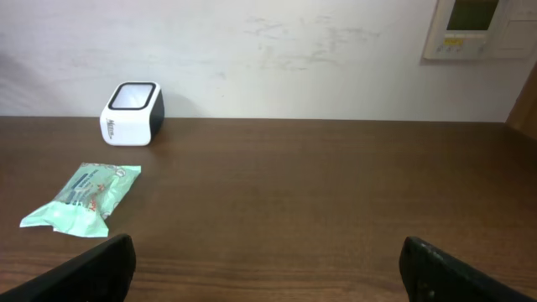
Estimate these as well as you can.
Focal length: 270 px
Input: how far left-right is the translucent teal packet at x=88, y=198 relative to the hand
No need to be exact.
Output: Left by 21 cm
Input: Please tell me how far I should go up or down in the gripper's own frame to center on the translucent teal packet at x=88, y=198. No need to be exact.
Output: Down by 11 cm
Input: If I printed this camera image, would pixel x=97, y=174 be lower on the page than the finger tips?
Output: No
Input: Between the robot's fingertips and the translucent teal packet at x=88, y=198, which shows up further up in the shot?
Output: The translucent teal packet at x=88, y=198
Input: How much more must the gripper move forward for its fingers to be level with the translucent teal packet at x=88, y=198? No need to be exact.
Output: About 19 cm
